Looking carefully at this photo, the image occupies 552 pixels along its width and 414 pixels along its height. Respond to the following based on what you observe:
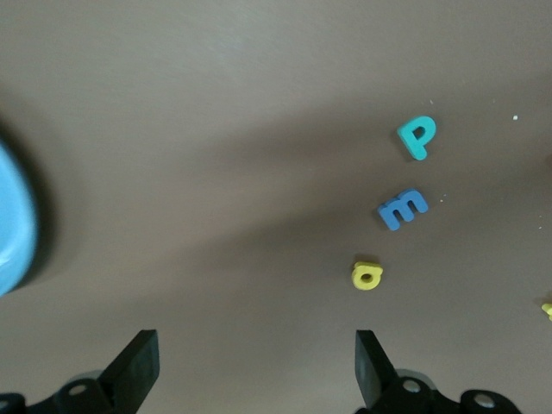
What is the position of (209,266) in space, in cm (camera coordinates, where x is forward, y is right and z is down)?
(30.5, -6.3, 5.1)

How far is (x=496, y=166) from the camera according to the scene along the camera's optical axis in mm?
275

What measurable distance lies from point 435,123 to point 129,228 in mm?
270

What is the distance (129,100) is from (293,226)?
16.5 centimetres

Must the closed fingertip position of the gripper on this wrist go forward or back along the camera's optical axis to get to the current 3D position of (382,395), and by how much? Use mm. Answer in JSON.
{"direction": "back", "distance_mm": 59}

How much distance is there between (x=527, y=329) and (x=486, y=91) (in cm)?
24.5

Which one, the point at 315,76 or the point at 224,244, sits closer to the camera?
the point at 315,76

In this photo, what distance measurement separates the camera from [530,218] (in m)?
0.292

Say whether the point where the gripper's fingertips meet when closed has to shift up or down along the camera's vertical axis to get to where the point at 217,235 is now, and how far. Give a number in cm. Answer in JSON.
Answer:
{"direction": "up", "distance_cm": 4.1}

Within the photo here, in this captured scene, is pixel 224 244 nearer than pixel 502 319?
Yes

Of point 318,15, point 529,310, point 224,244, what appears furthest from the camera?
point 529,310

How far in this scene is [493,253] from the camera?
0.304 metres

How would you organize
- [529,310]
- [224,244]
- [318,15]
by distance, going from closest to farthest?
[318,15] → [224,244] → [529,310]

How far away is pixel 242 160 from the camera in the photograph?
0.272 meters

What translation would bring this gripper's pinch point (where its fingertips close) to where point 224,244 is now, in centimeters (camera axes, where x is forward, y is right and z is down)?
(13.3, -3.8, -3.2)

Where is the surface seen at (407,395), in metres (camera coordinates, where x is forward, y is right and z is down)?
(0.100, 0.039, 0.055)

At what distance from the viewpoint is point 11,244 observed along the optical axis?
0.935 feet

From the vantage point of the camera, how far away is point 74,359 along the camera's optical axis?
1.121 ft

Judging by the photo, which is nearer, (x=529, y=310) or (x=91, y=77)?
(x=91, y=77)

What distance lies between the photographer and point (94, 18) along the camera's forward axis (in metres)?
0.235

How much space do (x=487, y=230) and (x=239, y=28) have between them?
0.877ft

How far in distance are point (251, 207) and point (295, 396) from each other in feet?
0.734

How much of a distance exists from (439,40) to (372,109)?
6.7 centimetres

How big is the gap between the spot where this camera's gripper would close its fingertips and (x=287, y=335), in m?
0.182

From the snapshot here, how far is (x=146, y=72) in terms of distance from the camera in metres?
0.248

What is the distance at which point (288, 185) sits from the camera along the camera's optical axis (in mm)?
279

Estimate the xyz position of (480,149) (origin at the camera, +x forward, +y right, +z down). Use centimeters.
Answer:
(27.0, 16.5, -5.0)
